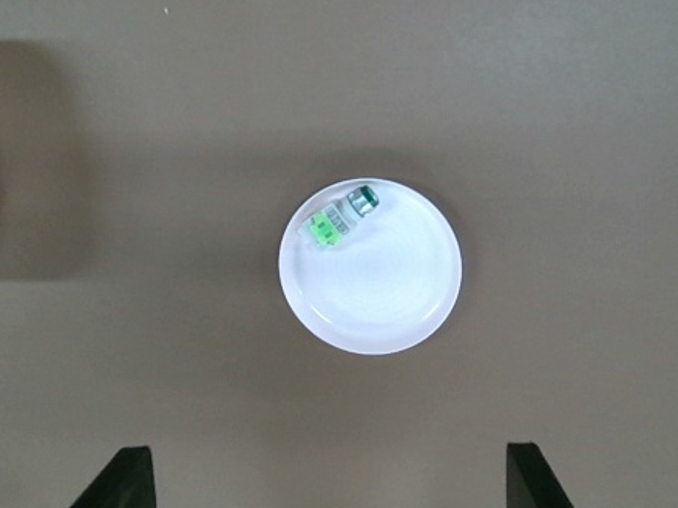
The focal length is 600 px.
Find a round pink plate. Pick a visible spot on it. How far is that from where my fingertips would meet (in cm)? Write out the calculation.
Where the fingertips would meet: at (329, 456), depth ≈ 16.4 cm
Round pink plate: at (369, 266), depth ≈ 61.5 cm
Ahead = object depth - fingertip depth = 61.5 - 16.4 = 45.1 cm
Right of the fingertips ≈ 1.1 cm
Down from the fingertips ≈ -3.1 cm
Straight-line distance = √(ahead² + right² + down²) = √(45.1² + 1.1² + (-3.1)²) = 45.2 cm
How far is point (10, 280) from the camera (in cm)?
67.5
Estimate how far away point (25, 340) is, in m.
0.693
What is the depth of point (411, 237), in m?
0.603
